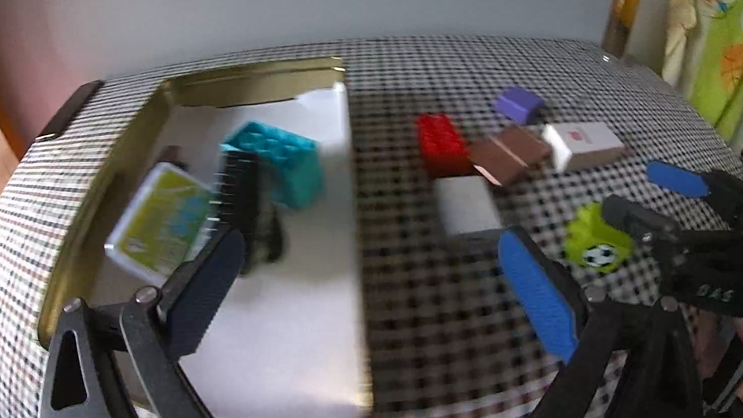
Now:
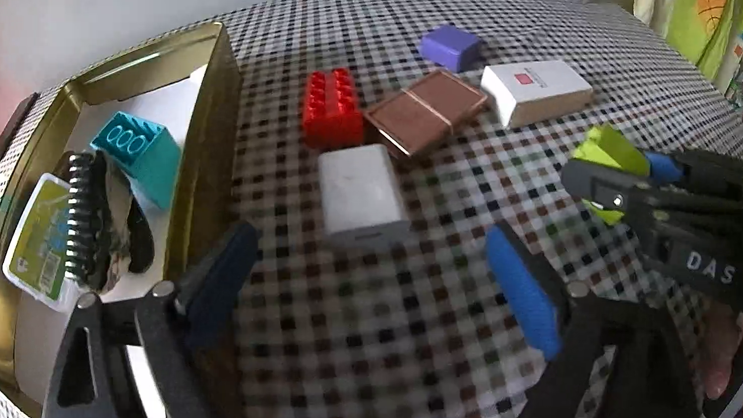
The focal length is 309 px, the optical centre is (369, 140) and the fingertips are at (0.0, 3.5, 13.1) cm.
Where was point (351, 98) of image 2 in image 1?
[460, 140]
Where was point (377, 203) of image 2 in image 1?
[483, 216]
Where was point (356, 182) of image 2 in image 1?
[468, 201]
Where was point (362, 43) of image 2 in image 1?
[446, 92]
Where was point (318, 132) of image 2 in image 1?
[436, 162]
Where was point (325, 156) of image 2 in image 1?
[440, 180]
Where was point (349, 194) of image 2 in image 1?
[464, 209]
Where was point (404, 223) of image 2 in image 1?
[501, 231]
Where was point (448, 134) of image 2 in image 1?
[523, 173]
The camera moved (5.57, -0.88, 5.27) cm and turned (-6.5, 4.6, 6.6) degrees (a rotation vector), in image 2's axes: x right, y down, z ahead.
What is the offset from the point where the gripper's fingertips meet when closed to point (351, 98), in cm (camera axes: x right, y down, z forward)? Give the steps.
In image 1: (460, 140)
Lens distortion: small
Corrected for the turn = (460, 140) rotated by (6.5, -4.6, -6.6) degrees = (432, 96)
Shift in x = 432 - 351 = 81 px
Pixels from centre = 432 - 369 = 63 px
Depth = (focal length * move right - pixels from centre * move ahead) / shift = (309 * 5.57 - 63 * 5.27) / 81 = (1721.13 - 332.01) / 81 = 1389.12 / 81 = 17.1 cm
Right of the camera = (x - centre x) * depth / focal length = (351 - 369) * 17.1 / 309 = -1.0 cm
Down from the camera = (y - centre y) * depth / focal length = (98 - 140) * 17.1 / 309 = -2.3 cm
From the fingertips = (right, down, depth) - fingertips = (-1.0, -2.3, 17.1) - (0.0, 3.5, 13.1) = (-1.0, -5.8, 4.0) cm
Is that point where the fingertips would close? no
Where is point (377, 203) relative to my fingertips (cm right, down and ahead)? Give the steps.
In image 1: (483, 216)
Lens distortion: too large to triangulate
Estimated depth: about 13.2 cm
Right of the camera = (x - centre x) * depth / focal length = (377 - 369) * 13.2 / 309 = 0.3 cm
Down from the camera = (y - centre y) * depth / focal length = (203 - 140) * 13.2 / 309 = 2.7 cm
From the fingertips = (right, down, depth) - fingertips = (0.3, 2.7, 13.2) - (0.0, 3.5, 13.1) = (0.3, -0.8, 0.1) cm
Is that point where the fingertips would close? yes
